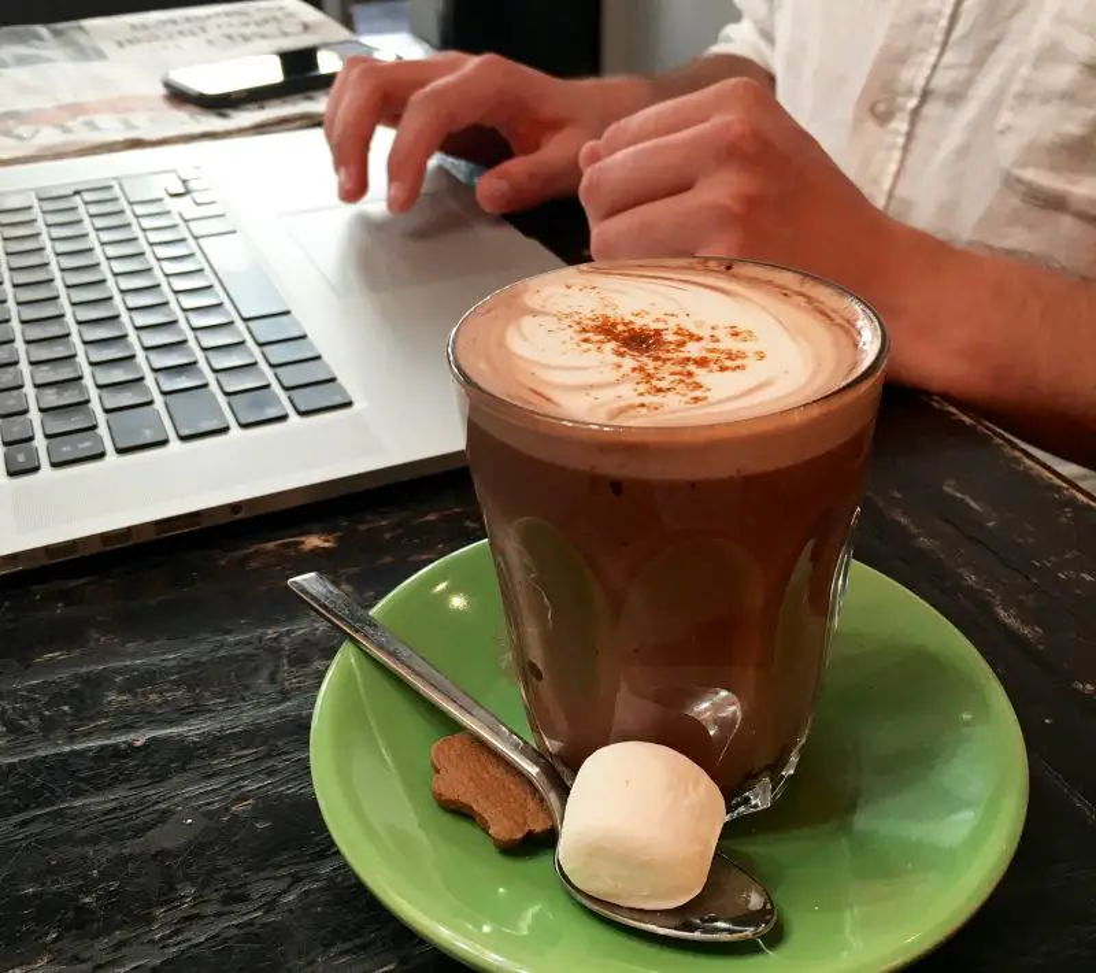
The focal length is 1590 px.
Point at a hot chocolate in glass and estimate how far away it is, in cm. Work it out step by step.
Position in the image: (671, 500)
Edge pixels: (659, 262), (733, 813)
Size in the image = sqrt((733 - 659)^2 + (813 - 262)^2) = 556 px
True size ≈ 10.3 cm
Distance from the camera = focal length * true size / size in the image = 1590 * 10.3 / 556 = 29.5 cm
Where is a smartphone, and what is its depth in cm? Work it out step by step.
Position in the image: (262, 74)
Edge pixels: (169, 93), (374, 55)
Size in the image = sqrt((374 - 169)^2 + (93 - 55)^2) = 208 px
True size ≈ 10.0 cm
Distance from the camera = focal length * true size / size in the image = 1590 * 10.0 / 208 = 76.4 cm
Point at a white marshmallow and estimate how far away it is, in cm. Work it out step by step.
Position in the image: (641, 827)
Edge pixels: (622, 905), (659, 746)
Size in the image = sqrt((659 - 622)^2 + (905 - 746)^2) = 163 px
True size ≈ 2.8 cm
Distance from the camera = focal length * true size / size in the image = 1590 * 2.8 / 163 = 27.3 cm
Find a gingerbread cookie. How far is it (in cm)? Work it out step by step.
Position in the image: (487, 791)
Edge pixels: (433, 747), (543, 836)
Size in the image = sqrt((543 - 433)^2 + (836 - 747)^2) = 141 px
True size ≈ 2.6 cm
Distance from the camera = focal length * true size / size in the image = 1590 * 2.6 / 141 = 29.3 cm
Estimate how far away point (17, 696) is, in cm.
32.4
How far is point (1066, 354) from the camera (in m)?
0.44
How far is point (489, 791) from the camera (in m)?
0.30
